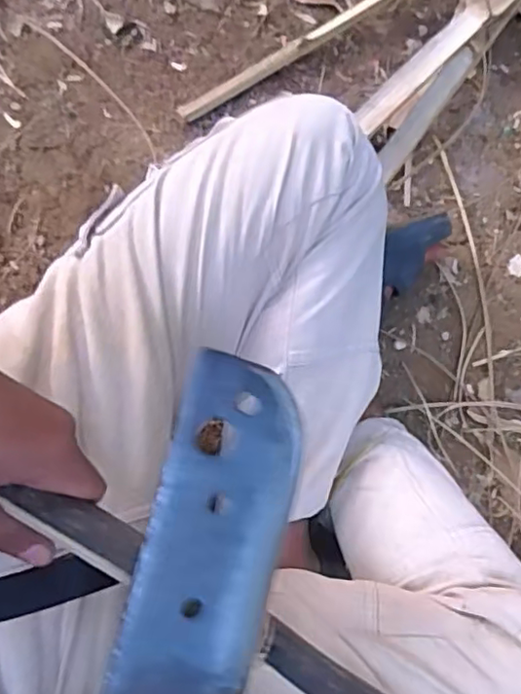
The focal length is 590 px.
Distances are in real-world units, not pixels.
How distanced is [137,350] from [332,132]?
221mm

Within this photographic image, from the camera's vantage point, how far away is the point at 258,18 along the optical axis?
2.794ft

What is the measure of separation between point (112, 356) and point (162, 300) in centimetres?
5.4

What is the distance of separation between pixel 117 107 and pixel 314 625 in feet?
2.26

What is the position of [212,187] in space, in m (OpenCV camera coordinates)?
(-0.027, -0.120, 0.479)

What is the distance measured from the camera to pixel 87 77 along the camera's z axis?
0.86 metres

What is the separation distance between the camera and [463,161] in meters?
0.72

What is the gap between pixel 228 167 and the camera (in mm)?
478

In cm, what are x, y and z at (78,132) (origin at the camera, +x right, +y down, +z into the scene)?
(-20.7, -26.6, 83.6)

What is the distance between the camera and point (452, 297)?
0.66 m

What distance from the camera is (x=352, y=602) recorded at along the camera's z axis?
42.4 cm

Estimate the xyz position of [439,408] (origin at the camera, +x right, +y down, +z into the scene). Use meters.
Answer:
(0.199, 0.067, 0.614)

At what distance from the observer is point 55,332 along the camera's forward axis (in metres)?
0.46

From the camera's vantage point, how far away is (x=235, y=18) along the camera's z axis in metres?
0.86

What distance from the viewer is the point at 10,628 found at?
35.9 centimetres
